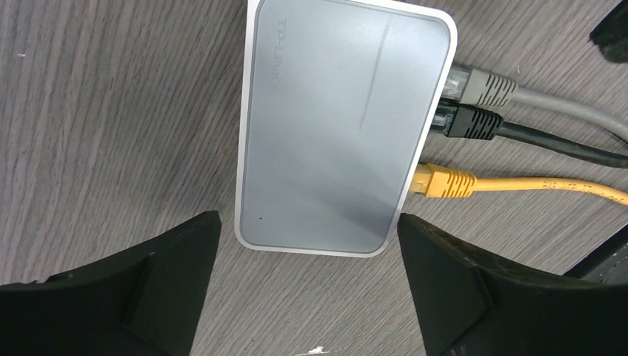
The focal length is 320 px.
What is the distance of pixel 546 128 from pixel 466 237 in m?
0.067

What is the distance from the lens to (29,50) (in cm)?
11.6

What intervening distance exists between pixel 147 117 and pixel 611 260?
0.269 m

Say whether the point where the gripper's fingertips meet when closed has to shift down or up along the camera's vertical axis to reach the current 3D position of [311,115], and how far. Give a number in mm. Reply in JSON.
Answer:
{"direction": "up", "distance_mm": 41}

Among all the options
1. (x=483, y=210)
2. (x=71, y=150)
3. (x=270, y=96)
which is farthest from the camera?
(x=483, y=210)

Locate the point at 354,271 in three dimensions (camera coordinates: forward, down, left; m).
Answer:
(0.182, 0.053, -0.023)

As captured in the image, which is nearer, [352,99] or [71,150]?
[352,99]

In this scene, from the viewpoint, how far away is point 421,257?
11.9 centimetres

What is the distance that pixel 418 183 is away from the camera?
0.140 m

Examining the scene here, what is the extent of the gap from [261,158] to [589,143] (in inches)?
6.23

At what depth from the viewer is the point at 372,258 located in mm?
178

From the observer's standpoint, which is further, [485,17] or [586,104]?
[586,104]

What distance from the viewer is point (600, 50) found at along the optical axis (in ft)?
0.263

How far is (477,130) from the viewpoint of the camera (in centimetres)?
13.0

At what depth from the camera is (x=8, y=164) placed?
0.136 m

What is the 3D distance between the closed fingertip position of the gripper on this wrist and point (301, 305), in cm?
7.2

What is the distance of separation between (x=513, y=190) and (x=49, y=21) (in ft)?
0.697

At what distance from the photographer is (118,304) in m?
0.071

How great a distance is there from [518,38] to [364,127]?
0.076 metres

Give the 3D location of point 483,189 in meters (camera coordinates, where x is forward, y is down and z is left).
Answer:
(0.147, 0.005, -0.078)

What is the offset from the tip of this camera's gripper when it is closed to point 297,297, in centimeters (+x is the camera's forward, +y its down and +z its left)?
(3.9, 5.1, 0.7)

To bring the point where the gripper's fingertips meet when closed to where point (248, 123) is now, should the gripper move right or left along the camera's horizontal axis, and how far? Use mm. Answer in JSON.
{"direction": "left", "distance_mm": 20}

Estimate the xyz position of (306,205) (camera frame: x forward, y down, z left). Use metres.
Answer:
(0.131, 0.011, 0.003)

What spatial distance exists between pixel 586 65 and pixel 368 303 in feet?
0.531

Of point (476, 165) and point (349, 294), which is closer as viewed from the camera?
point (476, 165)

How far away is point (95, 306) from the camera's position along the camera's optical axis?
64 mm

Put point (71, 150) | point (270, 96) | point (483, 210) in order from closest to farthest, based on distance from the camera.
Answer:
point (270, 96) < point (71, 150) < point (483, 210)
